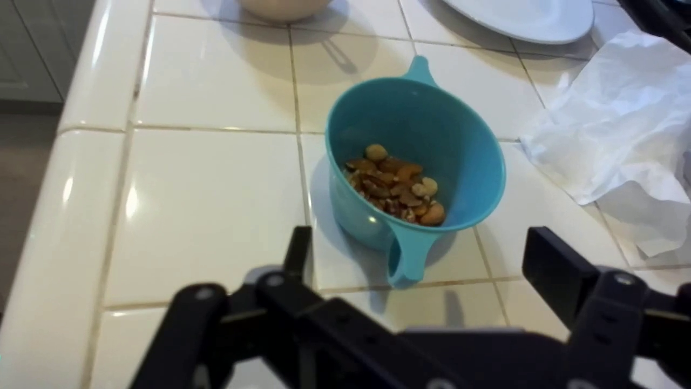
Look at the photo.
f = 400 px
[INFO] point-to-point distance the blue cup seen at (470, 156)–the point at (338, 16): 199 mm
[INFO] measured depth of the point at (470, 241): 254 mm
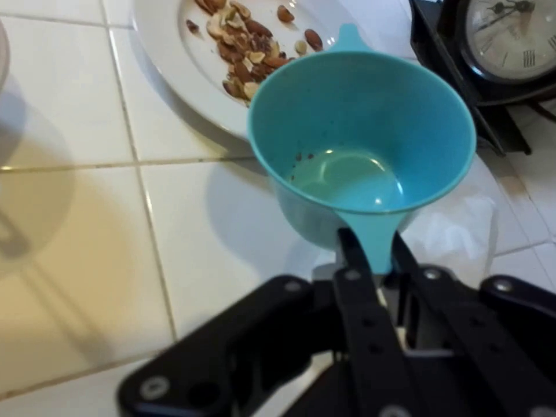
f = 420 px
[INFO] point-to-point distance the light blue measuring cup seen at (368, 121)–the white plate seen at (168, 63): 148 mm
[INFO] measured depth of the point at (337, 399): 83 mm
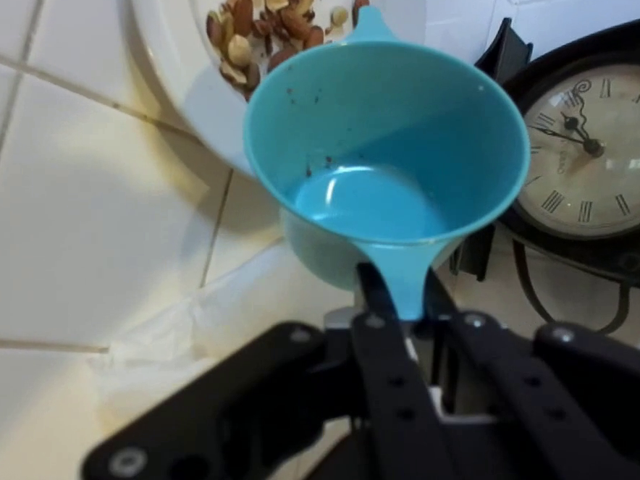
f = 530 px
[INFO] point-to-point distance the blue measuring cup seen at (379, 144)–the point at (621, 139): 233 mm
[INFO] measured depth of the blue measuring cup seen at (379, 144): 218 mm
